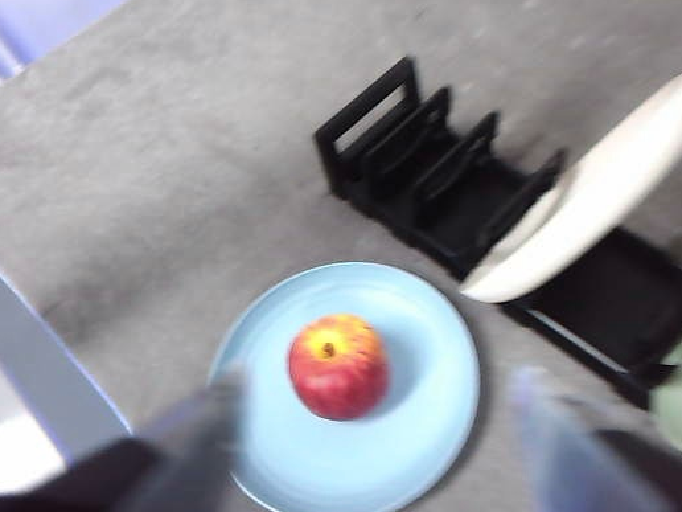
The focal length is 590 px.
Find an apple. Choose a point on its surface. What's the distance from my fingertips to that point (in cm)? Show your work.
Where the fingertips would meet: pixel (383, 381), depth ≈ 13.4 cm
Apple: pixel (337, 365), depth ≈ 39.4 cm
Forward = object depth − fingertip depth = 39.4 − 13.4 = 26.0 cm
Right of the fingertips ≈ -3.1 cm
Down from the fingertips ≈ 4.0 cm
Total distance = √(forward² + right² + down²) = √(26.0² + (-3.1)² + 4.0²) = 26.5 cm
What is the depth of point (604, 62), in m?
0.605
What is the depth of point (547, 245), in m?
0.324
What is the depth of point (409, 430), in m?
0.431
